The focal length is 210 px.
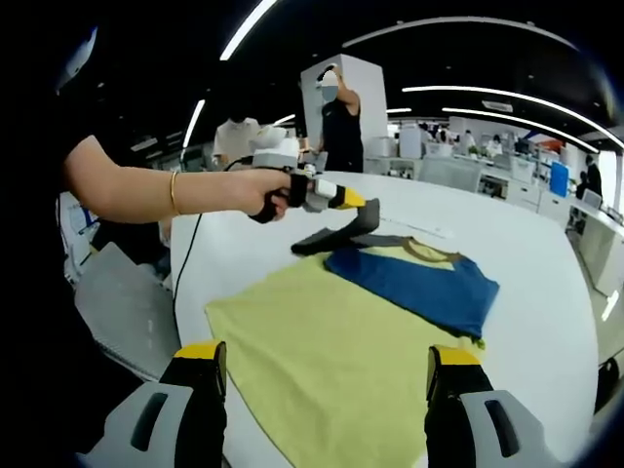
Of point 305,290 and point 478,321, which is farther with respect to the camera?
point 305,290

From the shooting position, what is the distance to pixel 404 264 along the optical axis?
1.194ft

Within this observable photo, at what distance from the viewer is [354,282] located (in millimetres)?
341

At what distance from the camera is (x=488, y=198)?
0.713m

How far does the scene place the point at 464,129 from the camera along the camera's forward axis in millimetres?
4221

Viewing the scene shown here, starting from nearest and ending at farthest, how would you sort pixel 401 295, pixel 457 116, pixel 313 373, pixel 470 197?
pixel 313 373 < pixel 401 295 < pixel 470 197 < pixel 457 116

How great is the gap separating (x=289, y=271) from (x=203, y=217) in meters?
0.696

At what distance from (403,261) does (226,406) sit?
14.44 inches

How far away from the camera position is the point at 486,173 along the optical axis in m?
1.610

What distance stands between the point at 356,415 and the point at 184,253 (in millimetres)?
603

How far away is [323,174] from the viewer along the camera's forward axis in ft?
4.726

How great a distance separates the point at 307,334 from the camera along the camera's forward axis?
25.9 cm

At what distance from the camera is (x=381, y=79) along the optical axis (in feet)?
8.742

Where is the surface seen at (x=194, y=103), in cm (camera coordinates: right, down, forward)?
(-279.6, -319.3, 300.5)

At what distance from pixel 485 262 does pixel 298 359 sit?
0.401m

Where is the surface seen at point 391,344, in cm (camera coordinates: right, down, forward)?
(8.5, 11.7, 22.7)

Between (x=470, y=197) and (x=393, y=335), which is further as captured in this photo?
(x=470, y=197)

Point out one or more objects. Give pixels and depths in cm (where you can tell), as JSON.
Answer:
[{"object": "white table", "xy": [526, 244]}, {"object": "grey panel", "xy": [117, 302]}, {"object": "garment", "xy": [341, 361], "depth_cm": 21.8}, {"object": "dark grey sleeve", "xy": [336, 237], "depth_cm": 43.0}]
